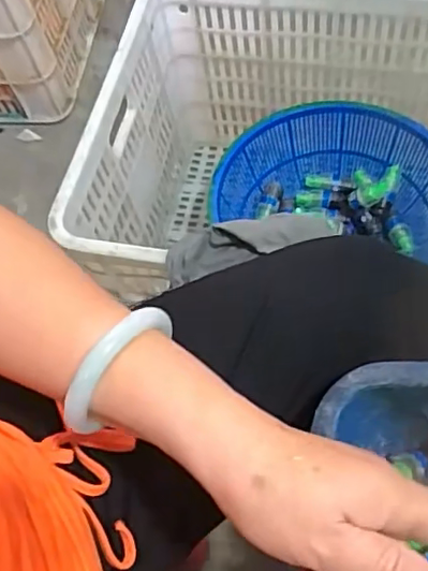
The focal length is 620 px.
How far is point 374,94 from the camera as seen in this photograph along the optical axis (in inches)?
34.90

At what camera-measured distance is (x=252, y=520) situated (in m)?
0.259

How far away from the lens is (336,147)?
0.935m

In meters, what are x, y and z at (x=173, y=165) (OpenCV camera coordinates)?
(-0.064, -0.196, 1.015)

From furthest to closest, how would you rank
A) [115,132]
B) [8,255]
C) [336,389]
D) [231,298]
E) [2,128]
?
[2,128], [115,132], [231,298], [336,389], [8,255]

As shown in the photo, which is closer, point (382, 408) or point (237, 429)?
point (237, 429)

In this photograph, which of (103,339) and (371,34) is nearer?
(103,339)

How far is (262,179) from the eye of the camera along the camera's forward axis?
95.9 cm

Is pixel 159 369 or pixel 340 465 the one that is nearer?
pixel 340 465

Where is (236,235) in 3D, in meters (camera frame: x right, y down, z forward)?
(0.021, -0.044, 0.537)

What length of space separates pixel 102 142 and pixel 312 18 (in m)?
0.329

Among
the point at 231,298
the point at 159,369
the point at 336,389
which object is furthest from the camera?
the point at 231,298

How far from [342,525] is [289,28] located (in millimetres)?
728

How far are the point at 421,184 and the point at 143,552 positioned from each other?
67.7 centimetres

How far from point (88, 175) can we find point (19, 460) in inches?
15.20

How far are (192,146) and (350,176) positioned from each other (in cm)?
27.6

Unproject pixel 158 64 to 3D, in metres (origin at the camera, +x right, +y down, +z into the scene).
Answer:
(-0.075, -0.306, 0.862)

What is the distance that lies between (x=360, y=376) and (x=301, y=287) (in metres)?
0.102

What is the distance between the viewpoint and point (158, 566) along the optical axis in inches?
18.38

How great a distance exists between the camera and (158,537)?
47.2 cm

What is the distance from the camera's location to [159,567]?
1.531 feet

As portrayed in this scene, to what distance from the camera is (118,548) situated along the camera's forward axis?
415 mm

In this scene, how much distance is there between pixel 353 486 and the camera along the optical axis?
0.831ft
